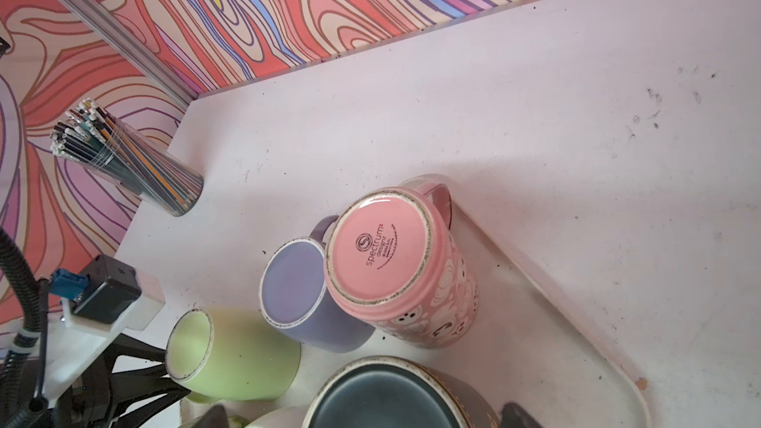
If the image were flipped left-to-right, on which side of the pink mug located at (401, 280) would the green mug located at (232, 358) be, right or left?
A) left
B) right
B)
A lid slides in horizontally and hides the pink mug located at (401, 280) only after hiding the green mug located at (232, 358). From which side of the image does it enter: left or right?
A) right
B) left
B)
